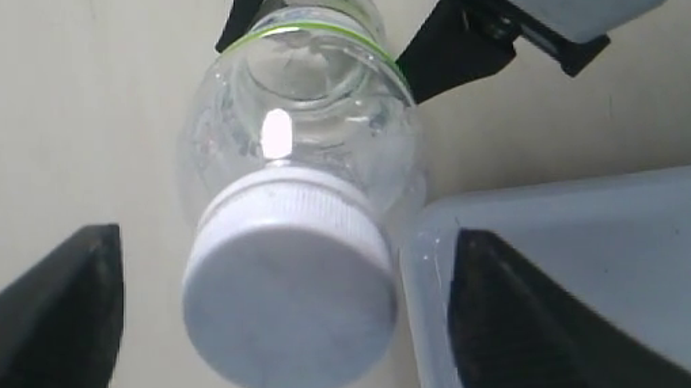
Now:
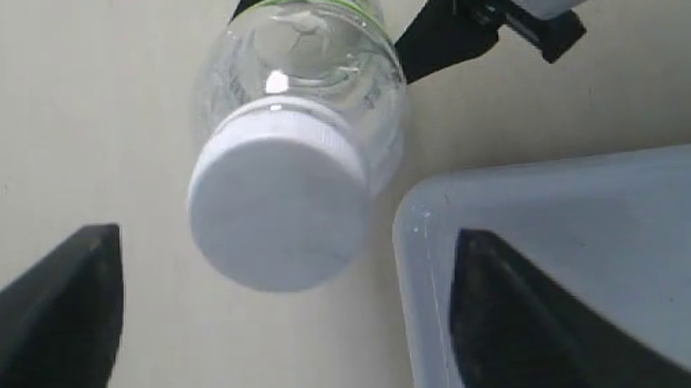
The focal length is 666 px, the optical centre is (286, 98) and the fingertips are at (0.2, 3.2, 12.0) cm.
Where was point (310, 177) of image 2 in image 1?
[322, 268]
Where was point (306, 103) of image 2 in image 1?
[314, 176]
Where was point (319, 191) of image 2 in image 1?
[333, 285]
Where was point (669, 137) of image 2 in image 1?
out of view
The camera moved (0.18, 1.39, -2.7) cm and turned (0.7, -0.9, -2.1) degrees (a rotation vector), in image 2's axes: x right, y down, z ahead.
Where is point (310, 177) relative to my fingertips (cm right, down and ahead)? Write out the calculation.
Match in image 1: (322, 268)
Lens distortion: small
With the camera's turn undone = (322, 268) rotated by (-0.7, 0.9, 2.1) degrees = (326, 278)
Disparity in y = 278 - 177 = 101 px
Pixels from centre = 278 - 98 = 180 px
Depth = (focal length × move down - pixels from centre × move ahead) / disparity = (666 × 1.39 - 180 × (-2.7)) / 101 = (925.74 - (-486)) / 101 = 1411.74 / 101 = 14.0 cm
Right of the camera = (x - centre x) × depth / focal length = (310 - 286) × 14.0 / 666 = 0.5 cm
Down from the camera = (y - centre y) × depth / focal length = (177 - 98) × 14.0 / 666 = 1.7 cm
From the fingertips = (right, down, depth) - fingertips = (0.5, 1.7, 14.0) - (0.2, 3.2, 12.0) = (0.3, -1.5, 2.0) cm
Would closing now pinch that exact spot? no
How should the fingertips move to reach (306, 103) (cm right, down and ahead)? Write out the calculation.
Match in image 1: (314, 176)
Lens distortion: small
With the camera's turn undone = (314, 176) rotated by (-0.7, 0.9, 2.1) degrees = (322, 185)
Disparity in y = 185 - 103 = 82 px
Pixels from centre = 185 - 98 = 87 px
Depth = (focal length × move down - pixels from centre × move ahead) / disparity = (666 × 1.39 - 87 × (-2.7)) / 82 = (925.74 - (-234.9)) / 82 = 1160.64 / 82 = 14.2 cm
Right of the camera = (x - centre x) × depth / focal length = (306 - 286) × 14.2 / 666 = 0.4 cm
Down from the camera = (y - centre y) × depth / focal length = (103 - 98) × 14.2 / 666 = 0.1 cm
From the fingertips = (right, down, depth) - fingertips = (0.4, 0.1, 14.2) - (0.2, 3.2, 12.0) = (0.2, -3.1, 2.2) cm
Would closing now pinch that exact spot? no
